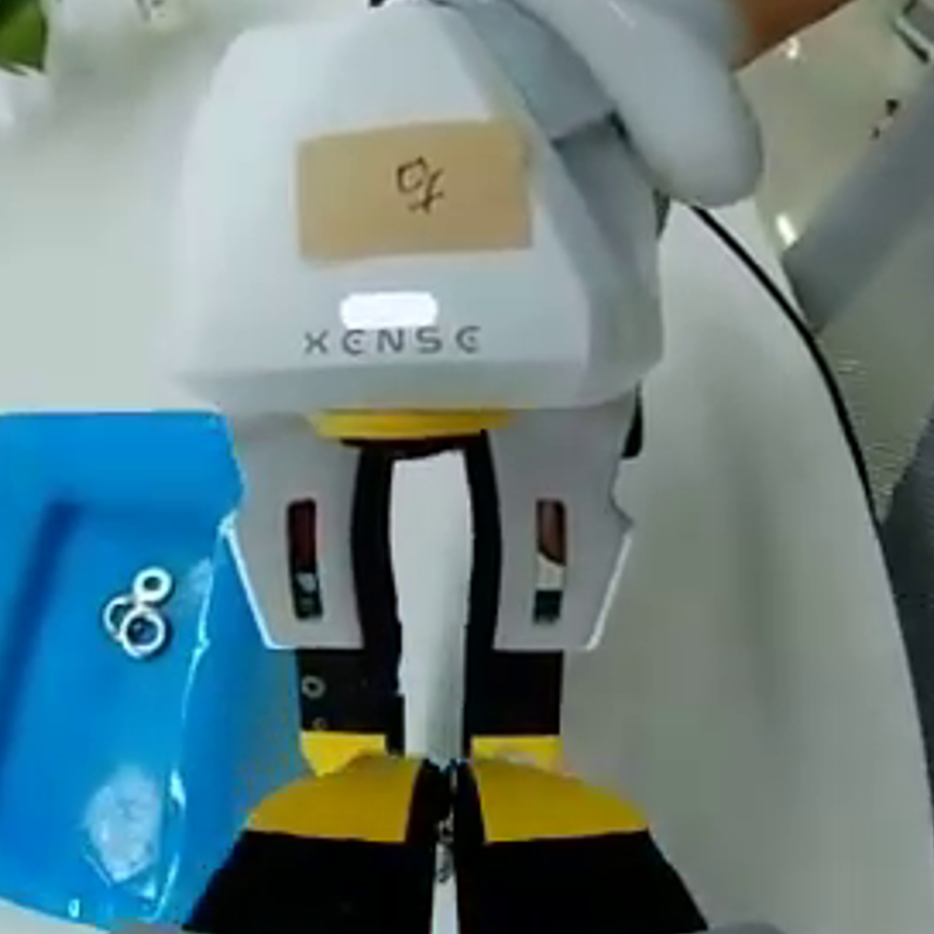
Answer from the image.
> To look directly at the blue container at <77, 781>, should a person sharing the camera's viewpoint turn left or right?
Left
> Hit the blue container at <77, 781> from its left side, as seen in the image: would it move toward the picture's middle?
Yes
